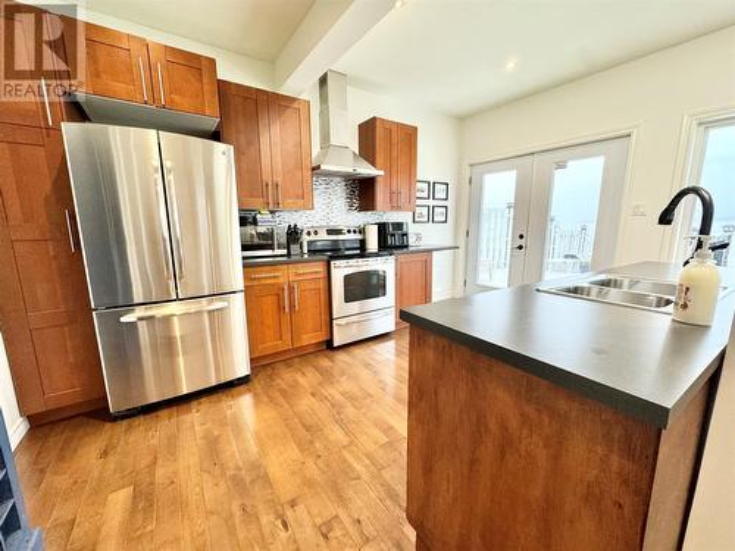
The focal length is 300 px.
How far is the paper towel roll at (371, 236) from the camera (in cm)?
336.5
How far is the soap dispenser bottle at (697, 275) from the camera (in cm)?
82.0
